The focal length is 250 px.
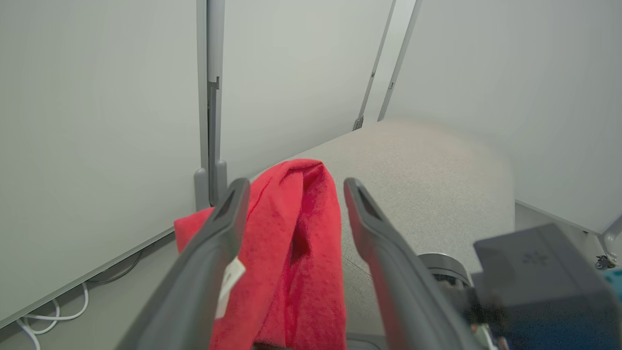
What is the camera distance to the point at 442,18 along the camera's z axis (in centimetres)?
117.5

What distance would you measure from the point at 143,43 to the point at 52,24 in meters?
0.142

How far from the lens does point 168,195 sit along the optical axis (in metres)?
0.682

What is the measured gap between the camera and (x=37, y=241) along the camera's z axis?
45.7 centimetres

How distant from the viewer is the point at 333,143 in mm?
795

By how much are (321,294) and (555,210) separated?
1.636 meters

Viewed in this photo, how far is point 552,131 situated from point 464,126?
0.358 m

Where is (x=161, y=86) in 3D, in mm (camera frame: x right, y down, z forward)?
(-333, -197, 538)

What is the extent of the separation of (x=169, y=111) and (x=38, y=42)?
0.255 m

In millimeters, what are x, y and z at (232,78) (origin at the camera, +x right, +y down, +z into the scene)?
(-222, -271, 690)

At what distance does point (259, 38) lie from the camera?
27.63 inches

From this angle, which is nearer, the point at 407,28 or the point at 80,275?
the point at 80,275

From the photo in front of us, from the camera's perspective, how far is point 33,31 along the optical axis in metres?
0.336

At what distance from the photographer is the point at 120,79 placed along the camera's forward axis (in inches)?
18.30

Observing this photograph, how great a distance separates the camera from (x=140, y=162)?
0.571 m

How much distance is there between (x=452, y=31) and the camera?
1.174m

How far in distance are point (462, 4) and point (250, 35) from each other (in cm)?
104.5

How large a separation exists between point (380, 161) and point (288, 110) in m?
0.455

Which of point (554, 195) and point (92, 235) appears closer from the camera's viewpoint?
point (92, 235)

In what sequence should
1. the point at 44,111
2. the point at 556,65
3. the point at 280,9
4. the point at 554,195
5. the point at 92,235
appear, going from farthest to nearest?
the point at 554,195, the point at 556,65, the point at 280,9, the point at 92,235, the point at 44,111

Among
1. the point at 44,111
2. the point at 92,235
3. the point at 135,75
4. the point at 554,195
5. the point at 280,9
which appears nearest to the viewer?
the point at 44,111

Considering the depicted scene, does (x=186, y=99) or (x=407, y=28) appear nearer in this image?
(x=186, y=99)

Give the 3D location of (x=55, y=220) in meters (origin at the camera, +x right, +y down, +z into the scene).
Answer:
(-0.510, 0.092, 0.471)
